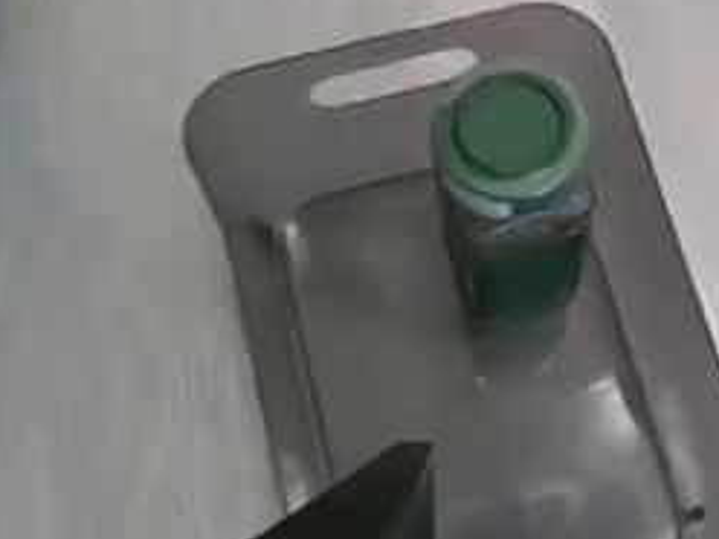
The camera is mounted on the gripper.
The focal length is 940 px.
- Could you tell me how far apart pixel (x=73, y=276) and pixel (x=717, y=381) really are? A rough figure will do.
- around 25 cm
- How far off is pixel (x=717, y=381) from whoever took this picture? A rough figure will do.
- around 26 cm
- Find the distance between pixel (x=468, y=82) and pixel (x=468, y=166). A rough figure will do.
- around 3 cm
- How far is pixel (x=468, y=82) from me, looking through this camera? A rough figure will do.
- around 27 cm
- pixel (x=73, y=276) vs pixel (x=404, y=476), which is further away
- pixel (x=73, y=276)
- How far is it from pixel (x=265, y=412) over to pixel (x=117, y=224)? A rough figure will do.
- around 10 cm
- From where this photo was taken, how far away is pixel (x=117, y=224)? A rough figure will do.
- around 40 cm
